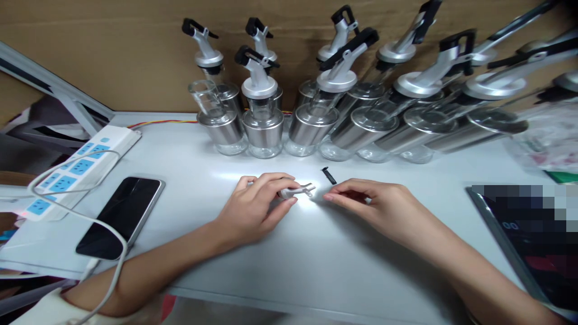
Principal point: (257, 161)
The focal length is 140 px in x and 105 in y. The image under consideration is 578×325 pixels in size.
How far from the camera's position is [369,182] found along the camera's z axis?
167 mm

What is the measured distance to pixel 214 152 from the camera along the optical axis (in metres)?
0.279

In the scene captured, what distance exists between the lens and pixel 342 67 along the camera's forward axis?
11.7cm

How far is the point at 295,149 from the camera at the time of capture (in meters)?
0.265

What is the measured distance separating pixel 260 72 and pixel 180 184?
25.0 cm

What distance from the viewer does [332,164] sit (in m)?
0.251

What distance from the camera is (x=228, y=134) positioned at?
0.218 meters

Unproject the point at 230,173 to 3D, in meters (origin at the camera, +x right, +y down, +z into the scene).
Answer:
(-0.050, 0.028, 0.259)

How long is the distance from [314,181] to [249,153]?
131mm

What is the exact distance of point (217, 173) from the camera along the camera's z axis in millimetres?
261

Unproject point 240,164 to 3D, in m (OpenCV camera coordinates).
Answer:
(-0.032, 0.007, 0.265)

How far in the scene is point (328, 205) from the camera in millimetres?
218

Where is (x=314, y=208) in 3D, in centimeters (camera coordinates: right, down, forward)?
(8.7, 9.6, 21.9)

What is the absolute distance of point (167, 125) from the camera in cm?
31.8

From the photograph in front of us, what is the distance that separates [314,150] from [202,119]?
7.82 inches
